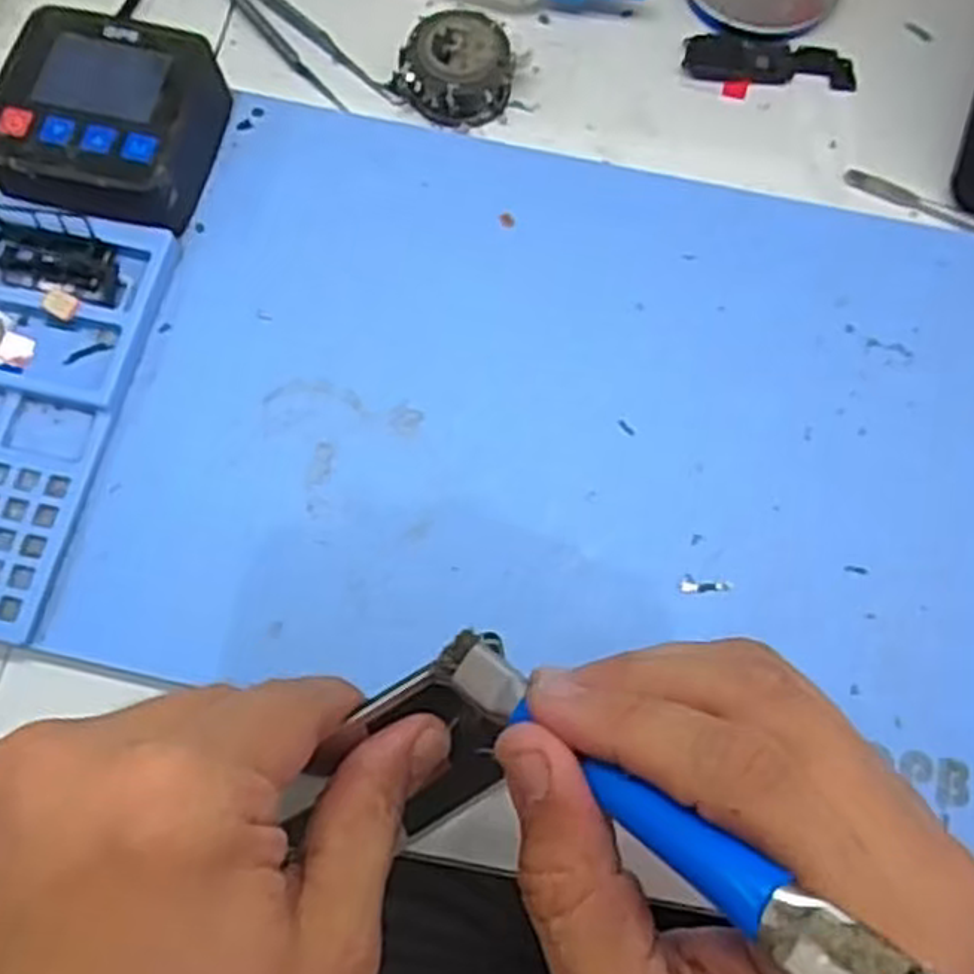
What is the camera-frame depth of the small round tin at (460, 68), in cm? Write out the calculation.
Opposite edges: (394, 70), (515, 70)
Physical size across the view ≈ 4.7 cm
Size in pixels = 515 − 394 = 121 px
Focal length ≈ 1020 px
Depth = focal length × physical size / size in pixels = 1020 × 4.7 / 121 = 39.6 cm
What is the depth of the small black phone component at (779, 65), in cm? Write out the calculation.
Opposite edges: (683, 54), (853, 66)
Physical size across the view ≈ 7.0 cm
Size in pixels = √((853 − 683)² + (66 − 54)²) = 170 px
Depth = focal length × physical size / size in pixels = 1020 × 7.0 / 170 = 42.0 cm
